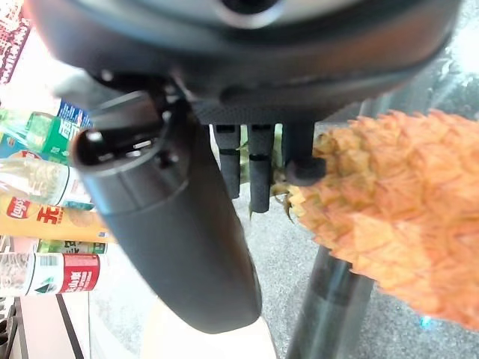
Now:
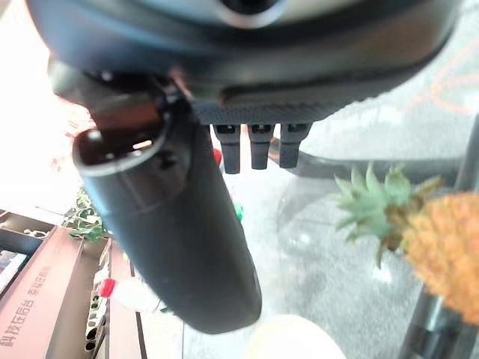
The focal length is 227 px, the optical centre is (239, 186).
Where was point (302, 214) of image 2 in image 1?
hidden
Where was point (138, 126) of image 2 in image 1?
on the gripper
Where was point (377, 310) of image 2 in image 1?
[281, 244]
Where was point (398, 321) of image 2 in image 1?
[301, 251]
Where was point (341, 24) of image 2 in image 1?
on the gripper
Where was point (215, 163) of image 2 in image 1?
on the gripper
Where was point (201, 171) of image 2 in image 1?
on the gripper
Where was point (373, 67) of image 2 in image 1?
on the gripper
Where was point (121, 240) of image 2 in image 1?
on the gripper
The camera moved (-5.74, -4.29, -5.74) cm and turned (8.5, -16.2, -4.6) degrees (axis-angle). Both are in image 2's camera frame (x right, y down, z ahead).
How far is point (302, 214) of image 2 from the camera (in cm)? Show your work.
Same point in image 1: hidden, so can't triangulate
Estimated depth ≈ 40.9 cm
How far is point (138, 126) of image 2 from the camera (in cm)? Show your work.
Same point in image 1: it moves with the camera, so can't triangulate
Estimated depth ≈ 5.3 cm
